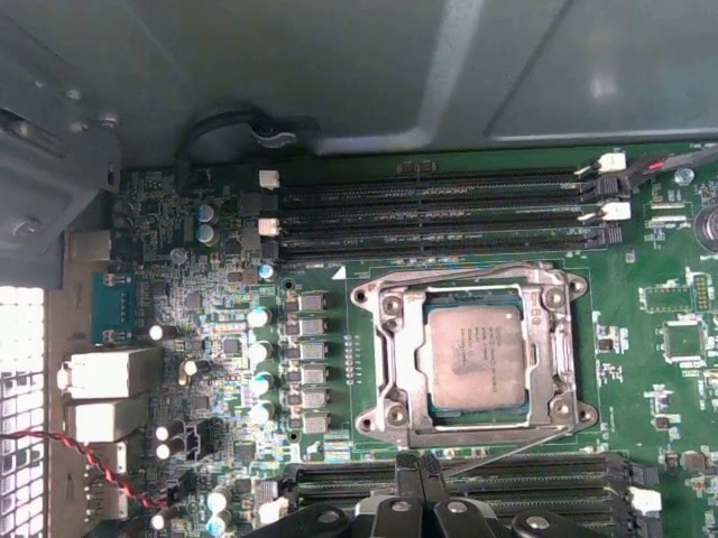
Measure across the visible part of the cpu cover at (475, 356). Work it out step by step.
True size ≈ 8.3 cm
Endpoints: (375, 361), (573, 353)
Size in pixels = √((573 - 375)² + (361 - 353)²) = 198 px
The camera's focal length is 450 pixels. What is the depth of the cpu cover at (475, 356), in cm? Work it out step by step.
Distance from the camera = focal length × true size / size in pixels = 450 × 8.3 / 198 = 18.9 cm
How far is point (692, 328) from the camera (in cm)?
19.0
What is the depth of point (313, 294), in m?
0.191
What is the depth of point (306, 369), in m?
0.187
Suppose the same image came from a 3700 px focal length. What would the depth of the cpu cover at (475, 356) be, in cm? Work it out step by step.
Distance from the camera = focal length × true size / size in pixels = 3700 × 8.3 / 198 = 155.1 cm
